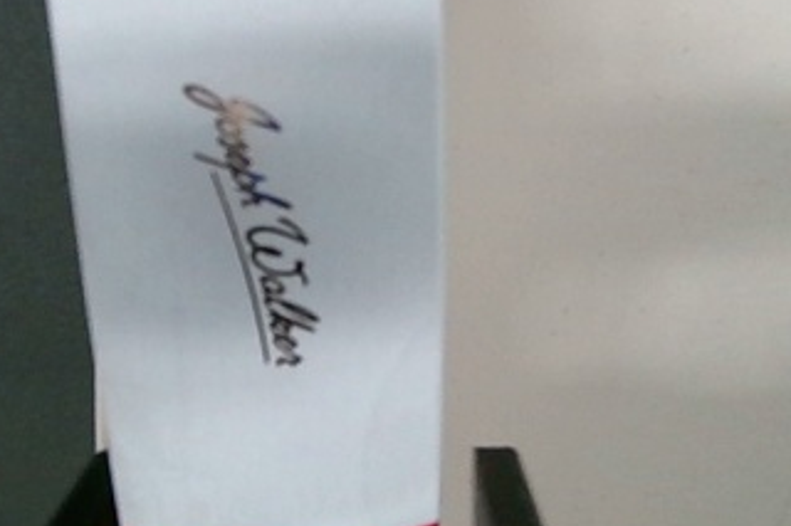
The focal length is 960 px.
Query: For a student exercise: find the displacement, in the gripper frame, from the fingertips to the red cookie box at (248, 186). No need to be exact.
Result: left by 0 centimeters; up by 6 centimeters; back by 3 centimeters
